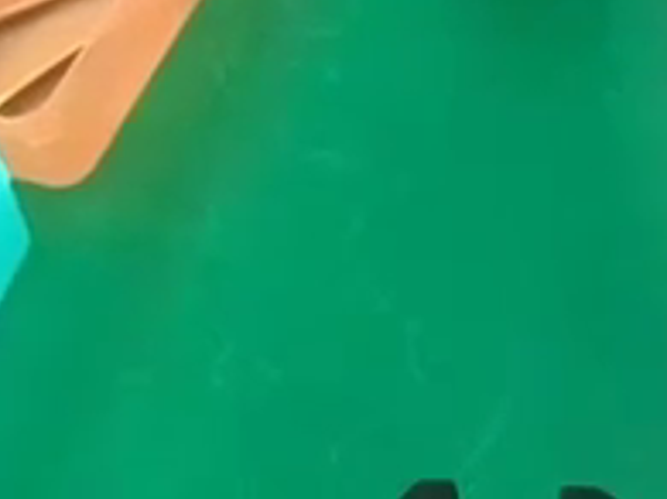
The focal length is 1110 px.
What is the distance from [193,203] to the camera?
0.608 metres

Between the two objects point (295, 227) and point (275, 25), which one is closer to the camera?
point (295, 227)

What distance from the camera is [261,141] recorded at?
626mm

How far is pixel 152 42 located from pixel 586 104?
0.253 metres

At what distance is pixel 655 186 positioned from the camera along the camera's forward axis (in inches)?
21.90

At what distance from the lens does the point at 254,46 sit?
671 millimetres

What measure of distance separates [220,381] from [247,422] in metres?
0.028

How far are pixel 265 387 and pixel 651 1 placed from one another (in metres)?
0.313

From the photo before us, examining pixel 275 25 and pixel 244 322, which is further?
pixel 275 25

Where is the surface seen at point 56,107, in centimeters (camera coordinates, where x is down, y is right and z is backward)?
(-7.2, -14.2, -58.8)

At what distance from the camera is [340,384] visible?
525mm

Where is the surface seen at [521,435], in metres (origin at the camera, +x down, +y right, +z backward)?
(0.084, 0.085, -0.490)

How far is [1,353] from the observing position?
575 millimetres

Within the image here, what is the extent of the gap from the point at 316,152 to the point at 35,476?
0.224 meters

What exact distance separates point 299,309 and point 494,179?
0.123m

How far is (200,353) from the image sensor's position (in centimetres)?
55.2

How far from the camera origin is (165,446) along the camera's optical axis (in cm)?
52.4

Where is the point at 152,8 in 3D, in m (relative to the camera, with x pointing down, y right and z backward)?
(-0.137, -0.102, -0.654)

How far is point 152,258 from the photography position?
593mm
